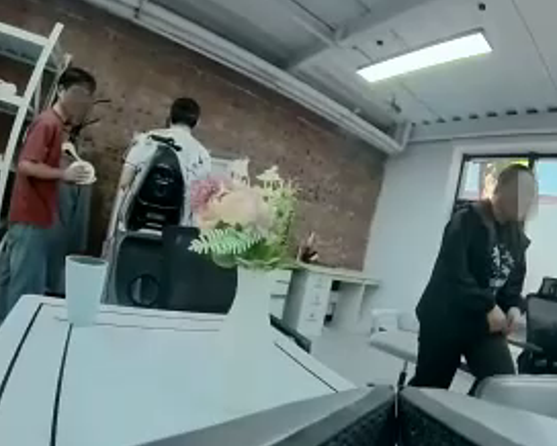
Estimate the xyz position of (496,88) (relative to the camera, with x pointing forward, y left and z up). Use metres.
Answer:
(2.278, -1.939, 1.323)

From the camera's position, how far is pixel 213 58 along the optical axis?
2.848 m

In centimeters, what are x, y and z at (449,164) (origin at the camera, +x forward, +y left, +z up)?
(325.6, -198.0, 72.9)

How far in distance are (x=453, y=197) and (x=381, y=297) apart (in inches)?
62.11

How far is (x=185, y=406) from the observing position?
1.344 ft

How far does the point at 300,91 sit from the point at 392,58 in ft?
3.888

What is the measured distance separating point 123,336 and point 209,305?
0.708 meters

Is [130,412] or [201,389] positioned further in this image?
[201,389]

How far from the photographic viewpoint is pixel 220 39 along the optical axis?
2639 millimetres

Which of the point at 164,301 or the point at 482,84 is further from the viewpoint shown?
the point at 482,84

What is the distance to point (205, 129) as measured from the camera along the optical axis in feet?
10.046

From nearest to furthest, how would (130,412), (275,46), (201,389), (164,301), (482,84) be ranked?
(130,412) → (201,389) → (164,301) → (482,84) → (275,46)

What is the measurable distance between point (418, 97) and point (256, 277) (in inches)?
132.23

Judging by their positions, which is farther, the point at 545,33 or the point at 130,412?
the point at 545,33

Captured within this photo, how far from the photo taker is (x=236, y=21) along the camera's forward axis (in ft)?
9.302

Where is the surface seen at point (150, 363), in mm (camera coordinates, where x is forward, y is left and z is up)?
(513, 224, -227)

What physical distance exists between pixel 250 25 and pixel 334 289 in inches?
118.98

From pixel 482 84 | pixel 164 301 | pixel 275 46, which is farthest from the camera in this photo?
pixel 275 46

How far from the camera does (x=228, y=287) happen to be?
4.450 feet

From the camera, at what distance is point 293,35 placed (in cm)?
278.7

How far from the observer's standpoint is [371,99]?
348.3cm

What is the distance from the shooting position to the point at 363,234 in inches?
157.89

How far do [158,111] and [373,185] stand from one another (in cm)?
269.3
